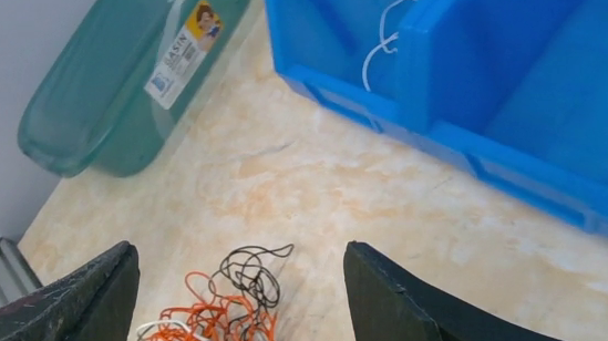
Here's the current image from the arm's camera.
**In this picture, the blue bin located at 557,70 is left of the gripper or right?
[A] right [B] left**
[A] right

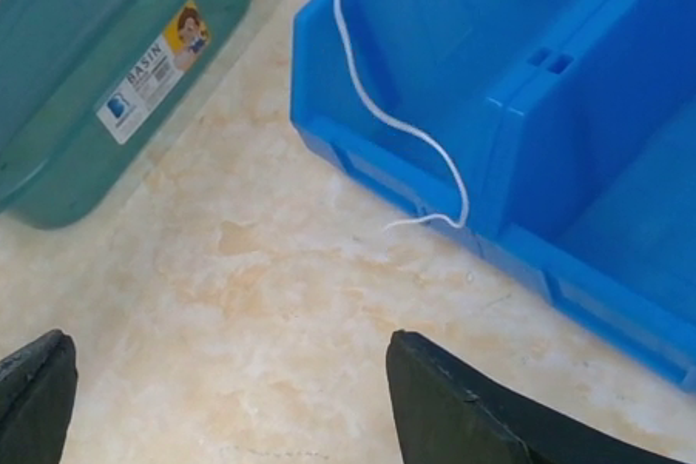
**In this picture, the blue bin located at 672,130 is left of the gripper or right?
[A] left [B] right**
[B] right

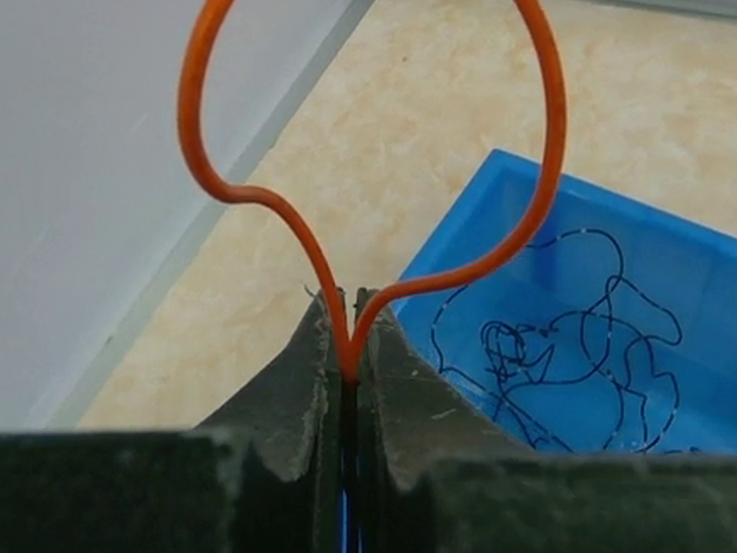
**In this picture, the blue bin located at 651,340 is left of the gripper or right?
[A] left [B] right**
[B] right

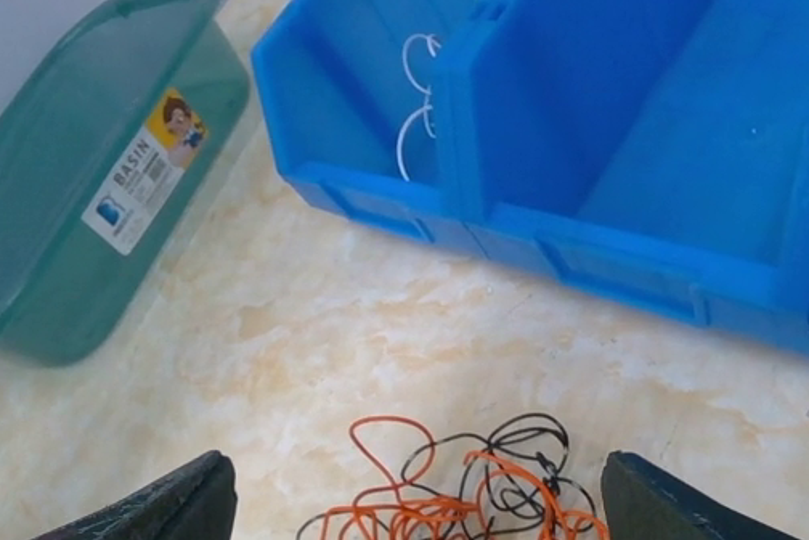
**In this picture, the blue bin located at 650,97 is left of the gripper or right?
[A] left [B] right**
[B] right

